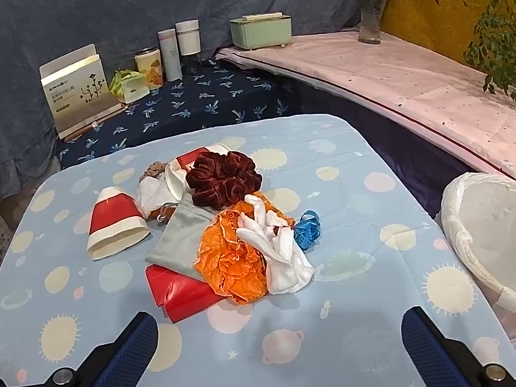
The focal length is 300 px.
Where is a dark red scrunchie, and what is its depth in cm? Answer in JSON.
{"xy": [223, 182], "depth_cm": 32.6}
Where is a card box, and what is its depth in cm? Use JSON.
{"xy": [79, 90], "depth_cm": 73.0}
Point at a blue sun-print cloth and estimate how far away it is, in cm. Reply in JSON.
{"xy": [276, 384], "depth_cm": 23.6}
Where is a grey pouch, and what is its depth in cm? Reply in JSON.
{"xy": [179, 236], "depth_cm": 30.2}
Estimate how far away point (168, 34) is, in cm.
82.0
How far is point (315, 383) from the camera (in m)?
0.234
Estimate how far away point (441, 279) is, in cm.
29.9
